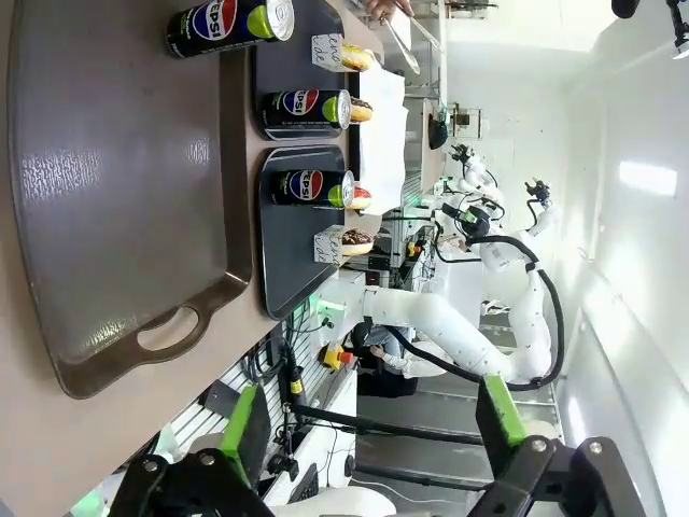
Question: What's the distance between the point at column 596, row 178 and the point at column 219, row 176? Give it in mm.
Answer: 4090 millimeters

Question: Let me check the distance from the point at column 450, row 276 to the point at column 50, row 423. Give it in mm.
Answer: 2472 millimeters

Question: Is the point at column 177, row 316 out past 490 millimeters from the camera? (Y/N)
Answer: N

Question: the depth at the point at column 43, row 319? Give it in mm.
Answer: 227 millimeters

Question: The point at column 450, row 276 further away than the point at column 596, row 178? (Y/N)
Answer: N

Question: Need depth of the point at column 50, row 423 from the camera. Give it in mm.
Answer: 234 millimeters

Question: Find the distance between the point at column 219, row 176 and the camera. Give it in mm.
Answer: 429 millimeters

